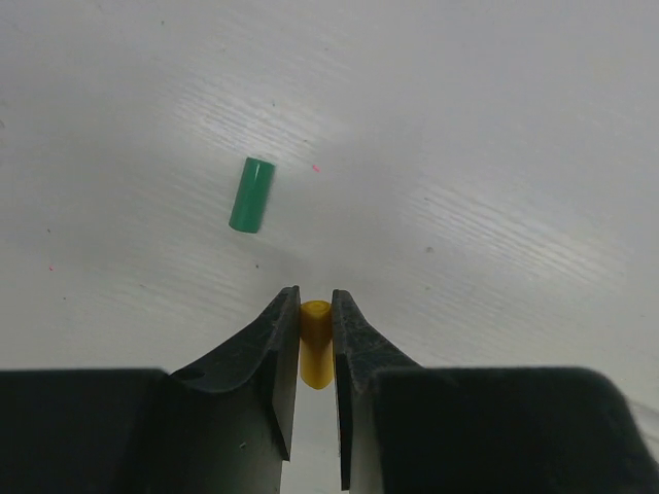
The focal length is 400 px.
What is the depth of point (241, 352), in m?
0.086
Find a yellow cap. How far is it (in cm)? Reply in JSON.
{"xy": [316, 359], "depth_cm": 14.3}
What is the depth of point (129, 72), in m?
0.163
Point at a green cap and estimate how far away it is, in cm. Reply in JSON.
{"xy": [248, 211], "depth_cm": 16.8}
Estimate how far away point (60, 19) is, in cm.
15.8
